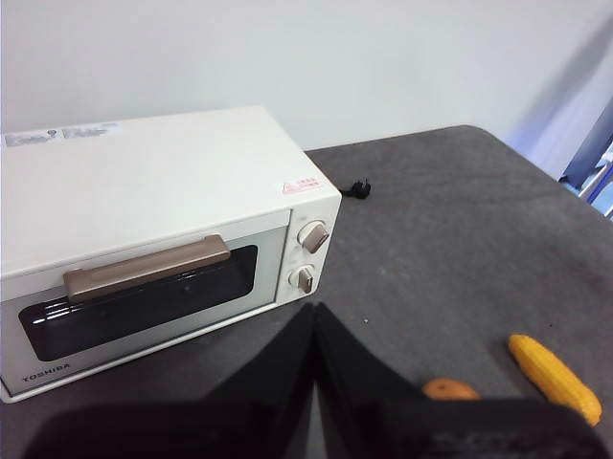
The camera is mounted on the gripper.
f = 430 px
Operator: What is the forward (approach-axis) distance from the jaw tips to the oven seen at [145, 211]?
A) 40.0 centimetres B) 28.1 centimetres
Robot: B
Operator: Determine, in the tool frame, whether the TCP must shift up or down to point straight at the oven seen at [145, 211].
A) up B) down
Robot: B
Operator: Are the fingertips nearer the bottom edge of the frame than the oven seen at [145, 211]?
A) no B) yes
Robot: B
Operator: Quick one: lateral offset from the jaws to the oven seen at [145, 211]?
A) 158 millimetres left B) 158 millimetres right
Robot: A
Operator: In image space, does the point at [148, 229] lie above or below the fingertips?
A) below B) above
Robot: B
